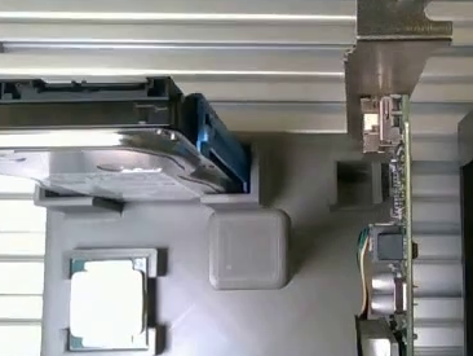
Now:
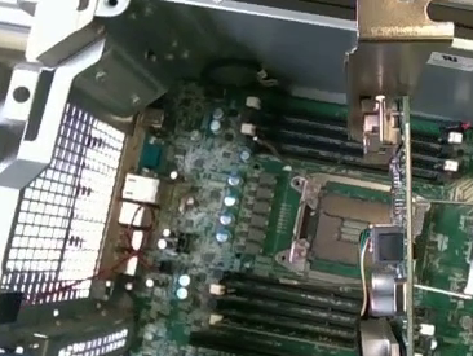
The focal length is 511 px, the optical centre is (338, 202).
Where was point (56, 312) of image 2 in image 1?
out of view
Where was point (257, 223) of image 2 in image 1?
out of view
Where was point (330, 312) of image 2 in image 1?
out of view
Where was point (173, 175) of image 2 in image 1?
out of view
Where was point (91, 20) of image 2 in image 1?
out of view
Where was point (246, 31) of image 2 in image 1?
out of view
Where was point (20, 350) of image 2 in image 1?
out of view
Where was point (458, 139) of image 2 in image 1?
out of view
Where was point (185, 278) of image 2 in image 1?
out of view
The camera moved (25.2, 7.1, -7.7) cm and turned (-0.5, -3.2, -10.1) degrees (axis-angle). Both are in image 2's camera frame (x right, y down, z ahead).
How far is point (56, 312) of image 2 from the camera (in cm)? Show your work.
Same point in image 1: out of view, so can't triangulate
Depth: about 29.9 cm
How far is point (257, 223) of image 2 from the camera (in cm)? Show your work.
Same point in image 1: out of view, so can't triangulate
Depth: about 36.9 cm
